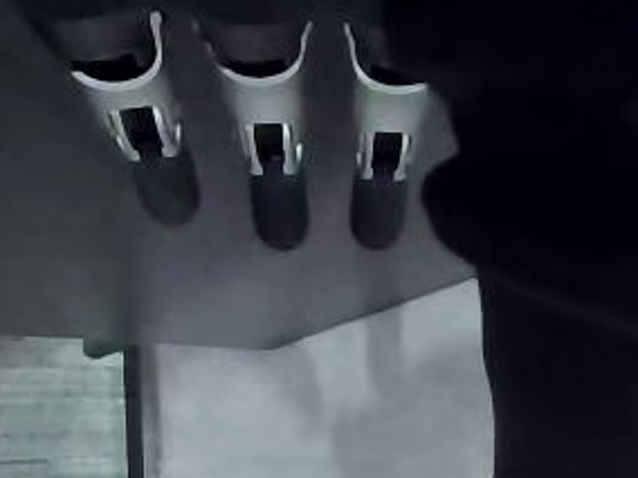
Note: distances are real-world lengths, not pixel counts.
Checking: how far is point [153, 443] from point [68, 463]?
Approximately 7.9 cm
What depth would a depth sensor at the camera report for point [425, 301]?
Approximately 38.4 cm
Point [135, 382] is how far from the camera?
Approximately 69.6 cm
